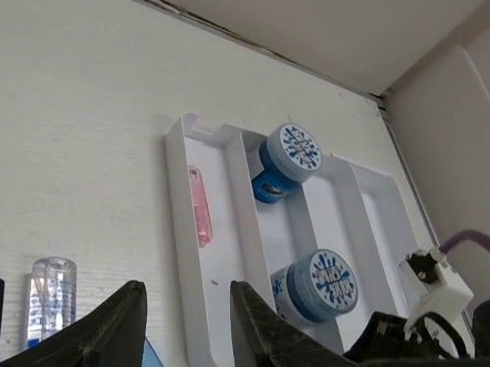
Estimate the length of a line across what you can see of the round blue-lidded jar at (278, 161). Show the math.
Real span ≈ 6.0 cm
Opposite edges: (262, 144), (300, 184)
Apparent span = √((300 − 262)² + (184 − 144)²) = 55 px
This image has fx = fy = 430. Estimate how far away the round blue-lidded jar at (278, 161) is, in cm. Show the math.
Depth = focal length × real span ÷ apparent span = 430 × 6.0 ÷ 55 = 46.9 cm
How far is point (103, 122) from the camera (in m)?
0.430
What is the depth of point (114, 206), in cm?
39.4
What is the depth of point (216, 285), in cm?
41.8
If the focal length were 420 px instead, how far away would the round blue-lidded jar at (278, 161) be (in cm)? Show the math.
Depth = focal length × real span ÷ apparent span = 420 × 6.0 ÷ 55 = 45.8 cm
